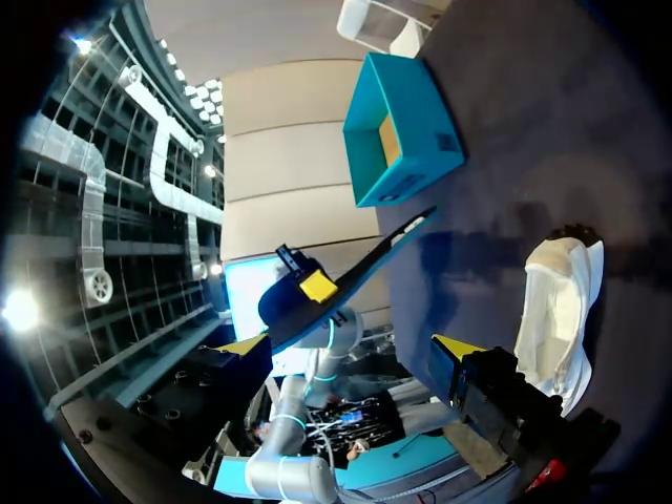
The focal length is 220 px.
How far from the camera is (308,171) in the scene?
215.7cm

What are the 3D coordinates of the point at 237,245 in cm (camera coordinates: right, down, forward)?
(-103.4, -12.0, 183.2)

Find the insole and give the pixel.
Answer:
(347, 277)

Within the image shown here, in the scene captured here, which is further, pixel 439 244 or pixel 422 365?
pixel 422 365

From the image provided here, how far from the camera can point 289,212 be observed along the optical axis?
6.646 feet

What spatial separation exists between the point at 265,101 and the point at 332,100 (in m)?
0.755

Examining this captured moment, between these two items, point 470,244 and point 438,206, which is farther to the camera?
point 438,206

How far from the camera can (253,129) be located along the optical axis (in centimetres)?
200.7

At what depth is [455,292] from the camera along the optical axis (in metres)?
0.474

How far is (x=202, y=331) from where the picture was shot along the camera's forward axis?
4285 millimetres

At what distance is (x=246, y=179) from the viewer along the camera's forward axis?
202.4 centimetres

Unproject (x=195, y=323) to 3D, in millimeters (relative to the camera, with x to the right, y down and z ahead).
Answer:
(-3941, 1667, 4427)

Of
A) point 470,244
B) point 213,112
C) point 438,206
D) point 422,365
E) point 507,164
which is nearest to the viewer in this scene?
point 507,164

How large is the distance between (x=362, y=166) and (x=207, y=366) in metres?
0.719

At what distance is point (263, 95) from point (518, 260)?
2.628 meters

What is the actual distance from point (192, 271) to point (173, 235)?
3.277 ft

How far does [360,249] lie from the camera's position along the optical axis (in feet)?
6.617

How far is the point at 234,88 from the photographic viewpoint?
1628 mm
